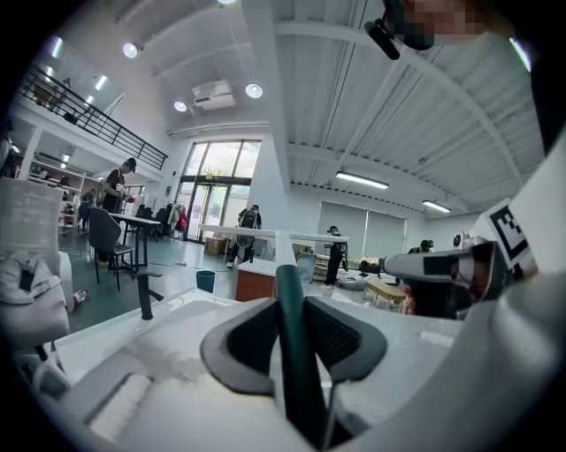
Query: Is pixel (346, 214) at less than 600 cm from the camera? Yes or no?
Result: Yes.
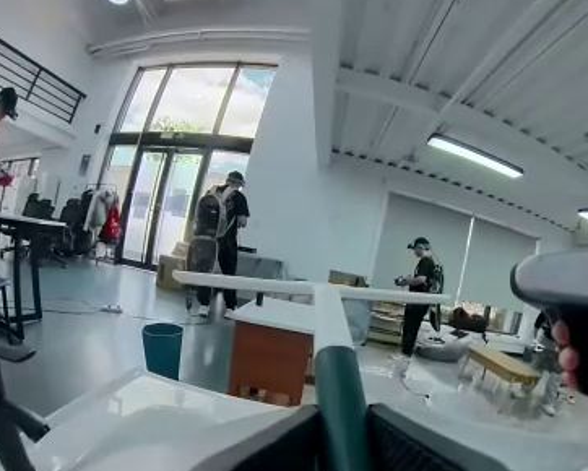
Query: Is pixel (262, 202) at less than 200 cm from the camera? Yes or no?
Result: No.
